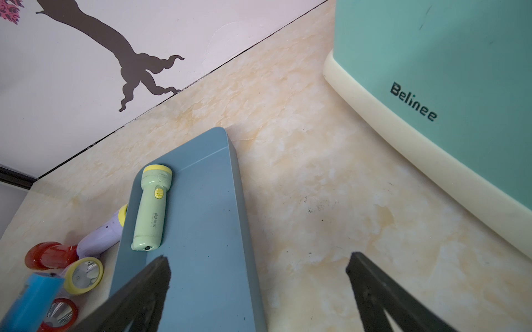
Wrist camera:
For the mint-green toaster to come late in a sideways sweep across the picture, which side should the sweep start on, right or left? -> left
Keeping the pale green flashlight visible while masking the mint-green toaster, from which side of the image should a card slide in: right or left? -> right
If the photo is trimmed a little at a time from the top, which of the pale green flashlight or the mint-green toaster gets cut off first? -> the mint-green toaster
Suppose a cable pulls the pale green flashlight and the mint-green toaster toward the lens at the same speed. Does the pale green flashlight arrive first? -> no
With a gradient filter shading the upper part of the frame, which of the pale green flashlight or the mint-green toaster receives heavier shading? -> the mint-green toaster
